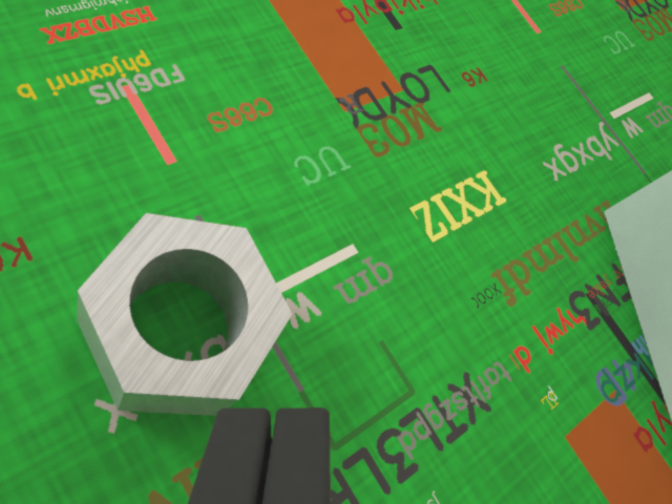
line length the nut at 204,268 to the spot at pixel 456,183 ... 3.6 inches
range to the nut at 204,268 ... 5.4 inches
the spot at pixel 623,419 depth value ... 7.1 inches
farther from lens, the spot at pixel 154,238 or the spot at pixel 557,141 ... the spot at pixel 557,141
